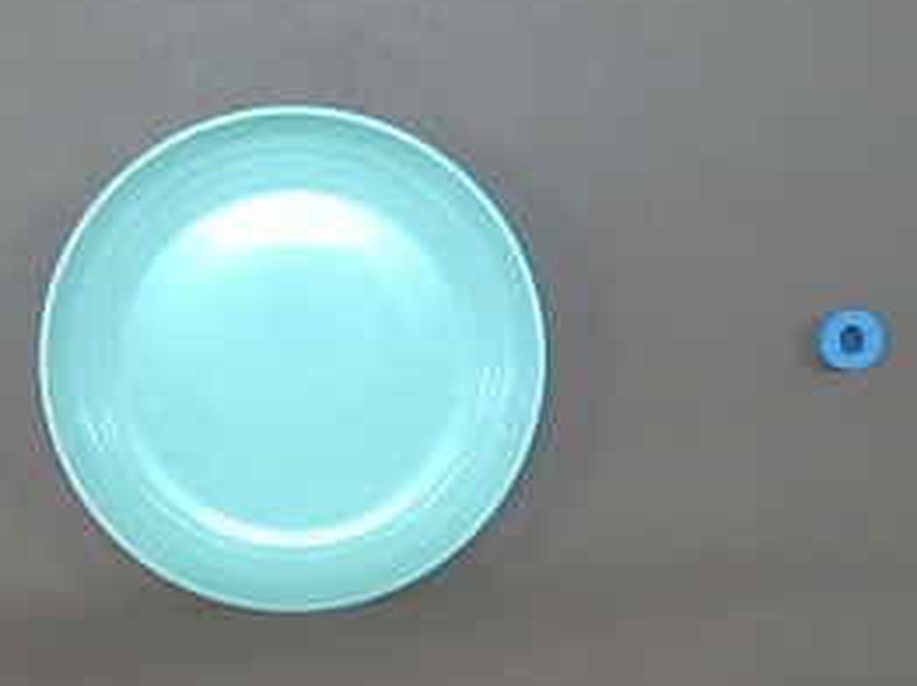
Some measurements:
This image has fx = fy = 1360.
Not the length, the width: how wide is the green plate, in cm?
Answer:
19.6
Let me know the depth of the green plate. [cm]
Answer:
55.2
